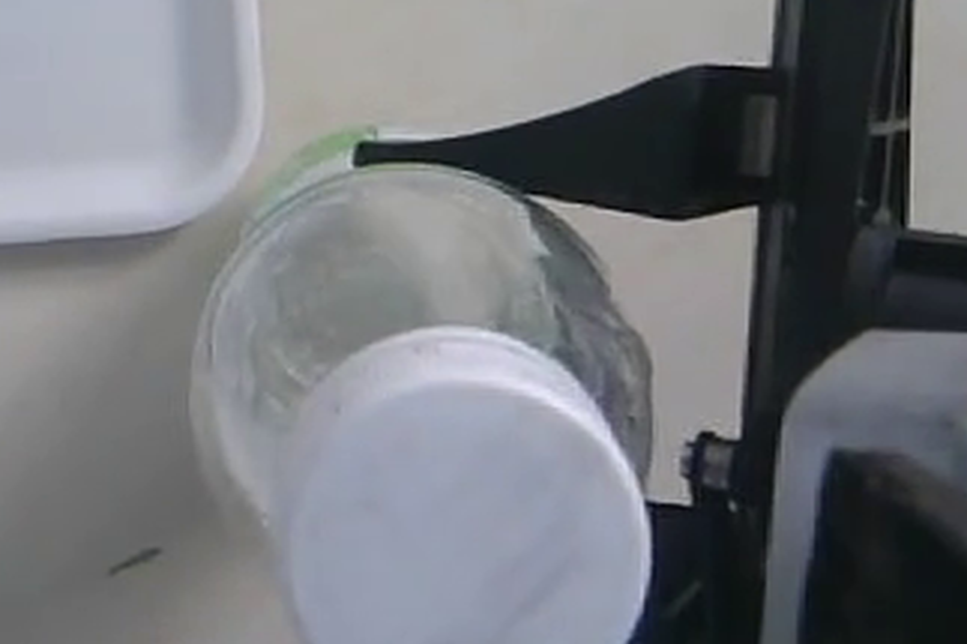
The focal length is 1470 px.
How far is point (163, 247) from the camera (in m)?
0.38
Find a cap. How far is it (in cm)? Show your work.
Pixel: (462, 537)
Endpoints: (276, 531), (648, 531)
Apparent span = 648 − 276 = 372 px
True span ≈ 3.7 cm
Depth = focal length × true span / apparent span = 1470 × 3.7 / 372 = 14.6 cm
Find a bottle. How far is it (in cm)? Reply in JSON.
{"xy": [423, 375], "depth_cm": 14.8}
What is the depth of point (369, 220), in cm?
22.5
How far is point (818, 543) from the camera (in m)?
0.12
